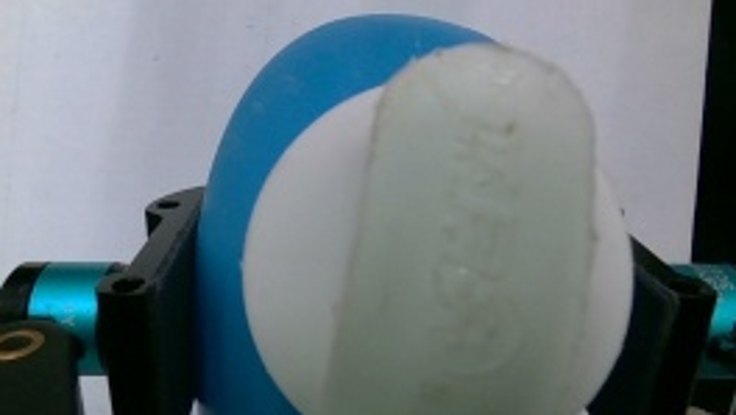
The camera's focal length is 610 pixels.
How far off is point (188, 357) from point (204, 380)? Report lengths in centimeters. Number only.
0.4

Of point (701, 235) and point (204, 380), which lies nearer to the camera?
point (204, 380)

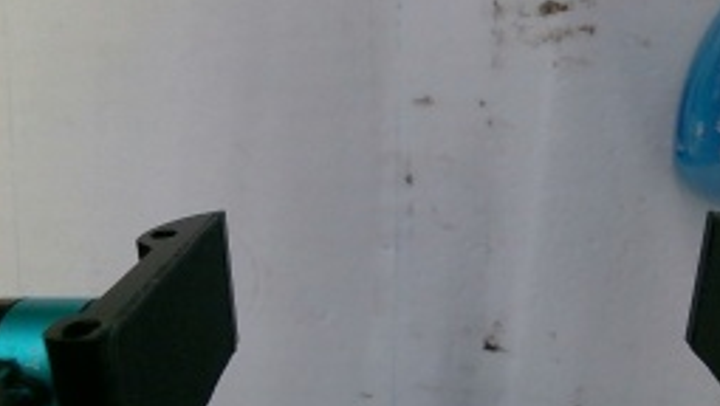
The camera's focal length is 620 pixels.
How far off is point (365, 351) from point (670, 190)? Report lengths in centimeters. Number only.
13.9

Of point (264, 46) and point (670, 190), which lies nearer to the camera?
point (670, 190)

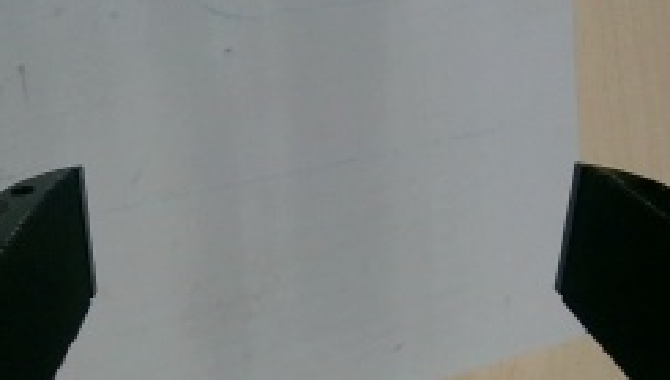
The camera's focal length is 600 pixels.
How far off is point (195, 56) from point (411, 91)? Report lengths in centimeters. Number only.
10.4

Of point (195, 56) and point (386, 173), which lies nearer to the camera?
point (195, 56)

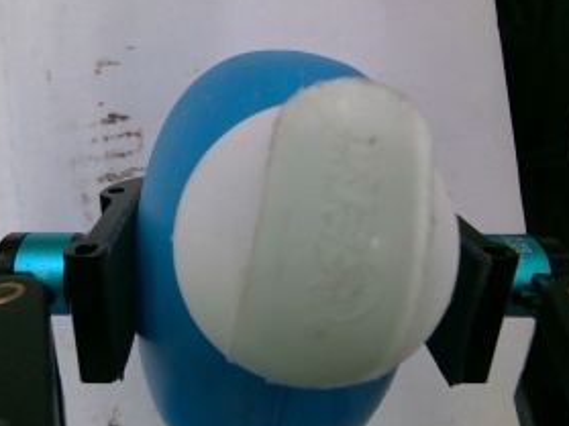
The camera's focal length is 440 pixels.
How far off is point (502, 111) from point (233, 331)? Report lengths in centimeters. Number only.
27.5

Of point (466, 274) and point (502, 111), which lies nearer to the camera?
point (466, 274)

